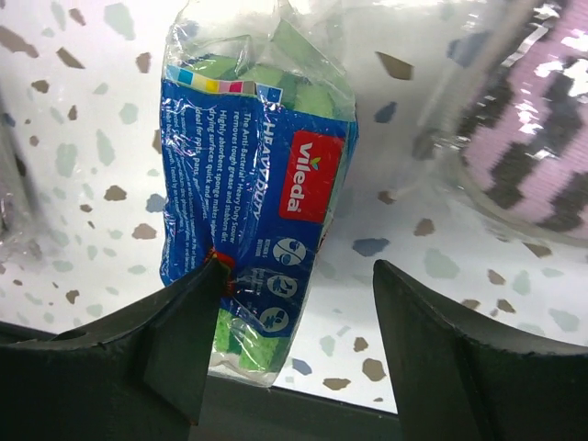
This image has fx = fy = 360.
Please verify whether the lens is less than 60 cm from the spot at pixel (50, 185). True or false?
true

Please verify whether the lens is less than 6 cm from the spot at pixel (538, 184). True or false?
false

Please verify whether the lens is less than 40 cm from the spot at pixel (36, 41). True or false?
true

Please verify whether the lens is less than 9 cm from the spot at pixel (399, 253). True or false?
false

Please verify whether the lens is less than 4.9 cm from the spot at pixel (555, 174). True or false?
false

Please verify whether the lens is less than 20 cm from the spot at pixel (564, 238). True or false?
true

